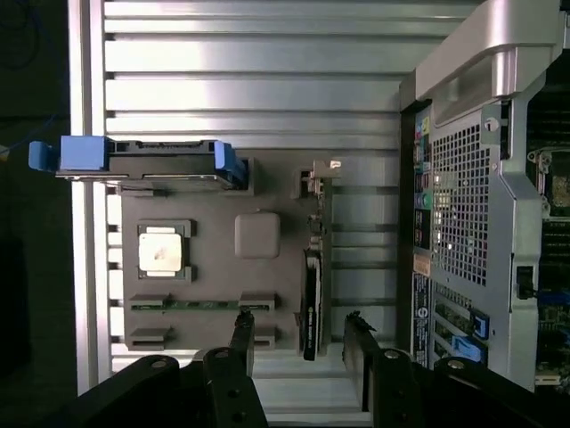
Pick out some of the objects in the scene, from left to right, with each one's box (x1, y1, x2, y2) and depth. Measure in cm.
- gray component tray: [122, 150, 330, 350]; 36.5 cm
- green RAM stick: [131, 300, 270, 311]; 34.8 cm
- gray square block: [235, 212, 281, 259]; 22.4 cm
- silver computer case: [400, 0, 566, 390]; 24.1 cm

